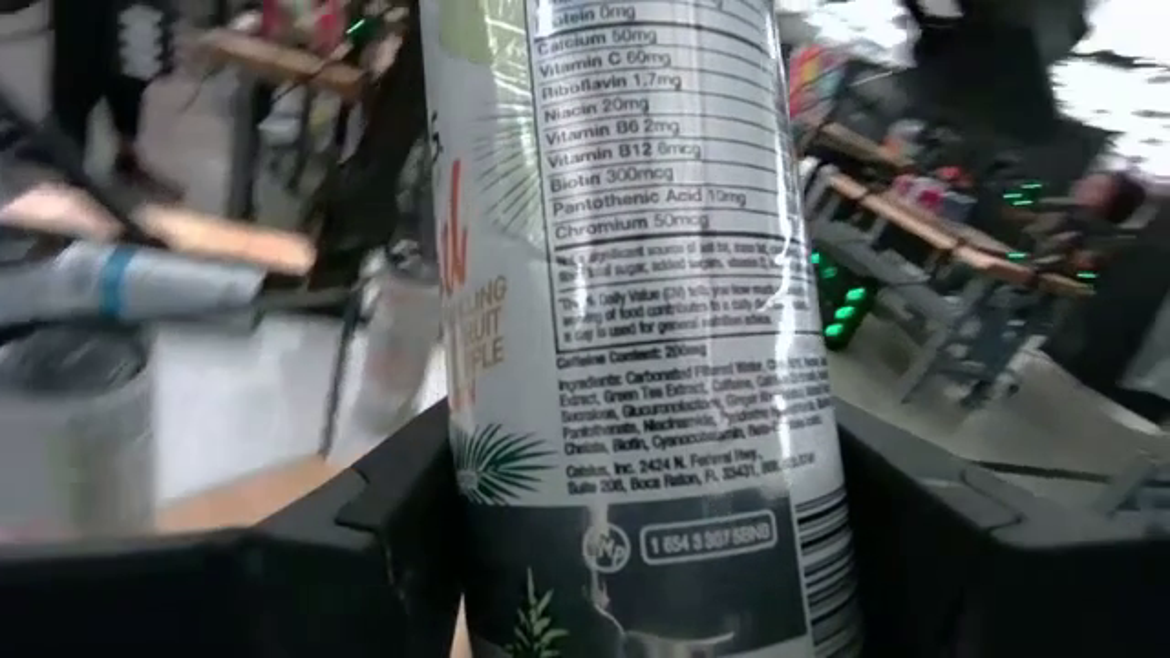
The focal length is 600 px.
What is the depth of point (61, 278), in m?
0.519
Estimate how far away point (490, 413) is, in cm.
7.2
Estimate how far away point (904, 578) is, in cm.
7.4
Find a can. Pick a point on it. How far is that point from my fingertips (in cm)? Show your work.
Where the fingertips would meet: at (640, 425), depth ≈ 10.9 cm
Can: at (651, 481), depth ≈ 6.5 cm
Ahead = object depth - fingertip depth = 6.5 - 10.9 = -4.4 cm
Right of the fingertips ≈ -0.3 cm
Down from the fingertips ≈ -0.1 cm
Distance = √(ahead² + right² + down²) = √((-4.4)² + (-0.3)² + (-0.1)²) = 4.4 cm
